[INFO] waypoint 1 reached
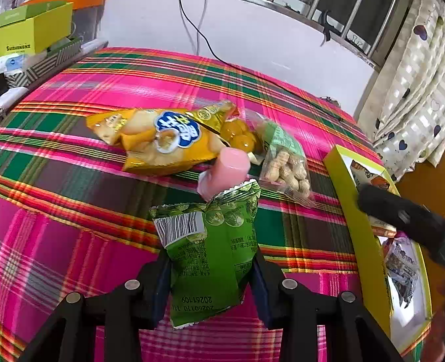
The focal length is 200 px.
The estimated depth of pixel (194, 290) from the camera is 9 centimeters.
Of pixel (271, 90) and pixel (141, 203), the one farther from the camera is pixel (271, 90).
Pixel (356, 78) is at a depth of 58 centimeters.
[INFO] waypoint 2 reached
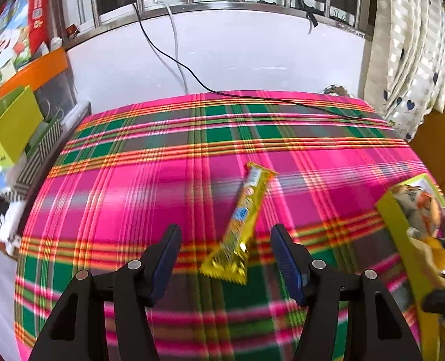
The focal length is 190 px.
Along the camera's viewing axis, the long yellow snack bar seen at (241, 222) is 15 centimeters out.
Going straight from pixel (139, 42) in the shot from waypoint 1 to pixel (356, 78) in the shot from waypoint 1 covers 80 centimeters.
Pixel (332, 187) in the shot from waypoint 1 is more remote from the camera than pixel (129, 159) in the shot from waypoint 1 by 12 centimeters.
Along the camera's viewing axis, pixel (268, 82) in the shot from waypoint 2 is 53 centimeters out.
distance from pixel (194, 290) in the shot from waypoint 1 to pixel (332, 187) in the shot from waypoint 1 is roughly 23 centimeters
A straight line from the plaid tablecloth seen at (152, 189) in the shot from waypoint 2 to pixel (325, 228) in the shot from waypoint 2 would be 19 centimeters long.
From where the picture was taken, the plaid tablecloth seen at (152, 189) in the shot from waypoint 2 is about 21 centimeters away.
